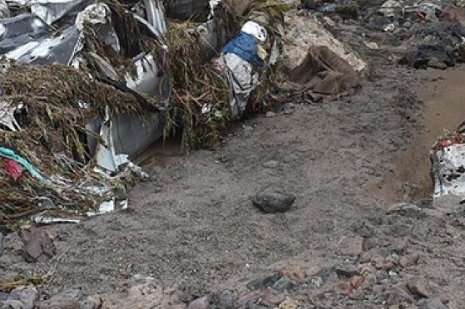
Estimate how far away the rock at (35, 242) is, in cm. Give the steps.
Opposite edges: (21, 245), (55, 245)
Real size ≈ 21.0 cm
Apparent size = 55 - 21 = 34 px
Focal length ≈ 720 px
Depth = focal length * real size / apparent size = 720 * 21.0 / 34 = 444.7 cm
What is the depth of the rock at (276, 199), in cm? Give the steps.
Opposite edges: (251, 200), (295, 200)
Real size ≈ 31.9 cm
Apparent size = 295 - 251 = 44 px
Depth = focal length * real size / apparent size = 720 * 31.9 / 44 = 522.0 cm
